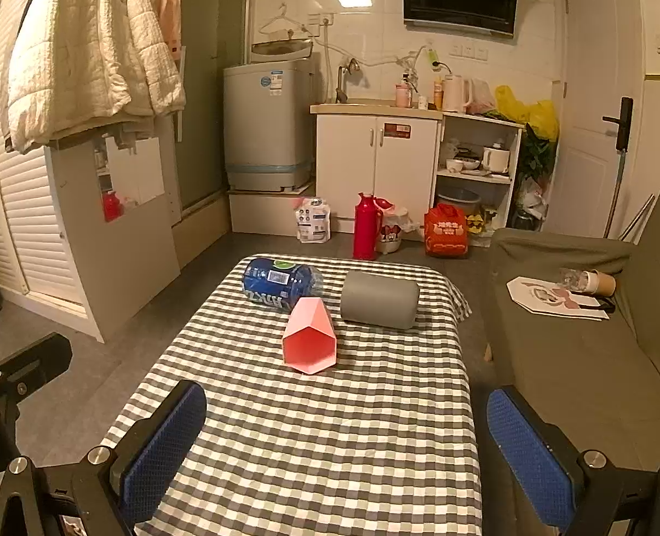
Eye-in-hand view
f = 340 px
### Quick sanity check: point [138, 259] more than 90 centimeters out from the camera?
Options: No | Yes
Yes

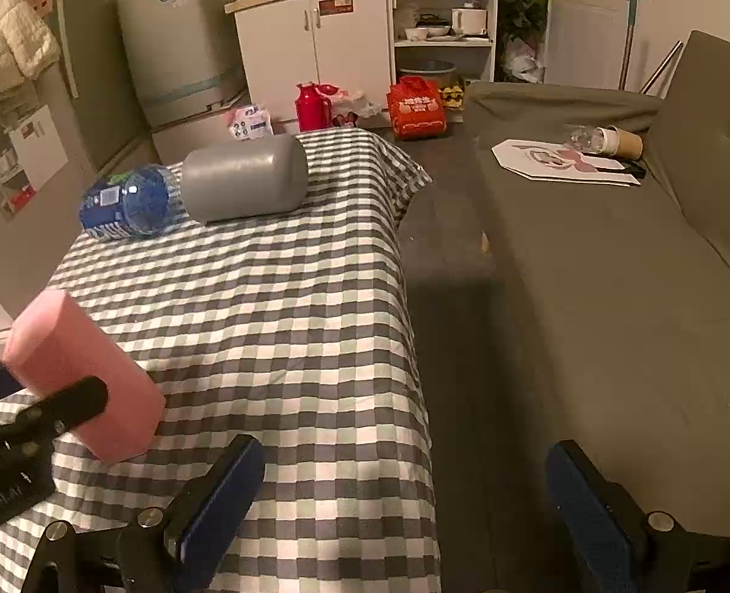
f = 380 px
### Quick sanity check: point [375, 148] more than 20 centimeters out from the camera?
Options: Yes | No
Yes

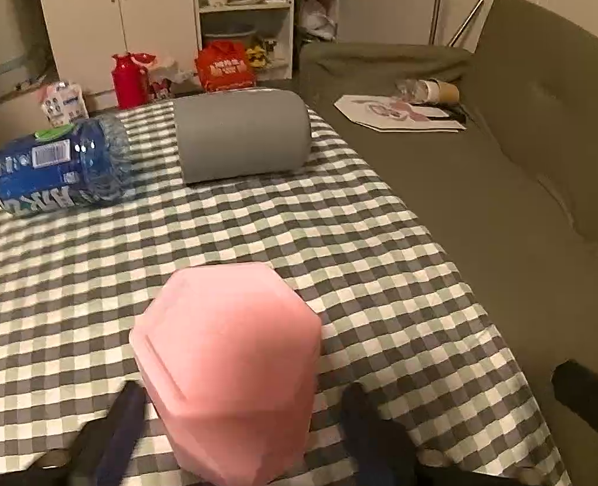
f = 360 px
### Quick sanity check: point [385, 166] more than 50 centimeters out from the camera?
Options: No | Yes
Yes

